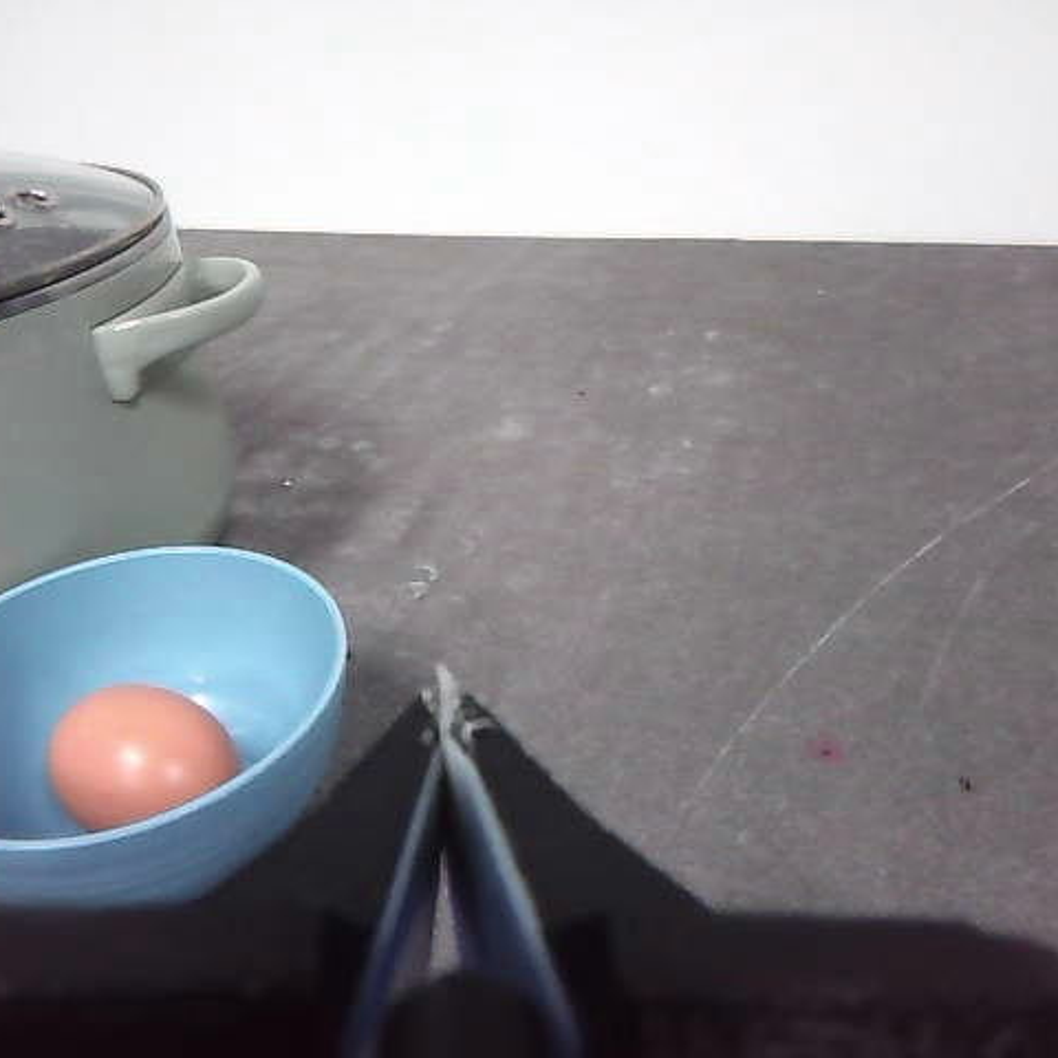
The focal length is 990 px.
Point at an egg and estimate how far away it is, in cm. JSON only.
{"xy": [133, 750], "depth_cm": 26.5}
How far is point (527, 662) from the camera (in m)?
0.34
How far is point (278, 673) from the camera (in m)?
0.31
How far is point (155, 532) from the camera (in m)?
0.34
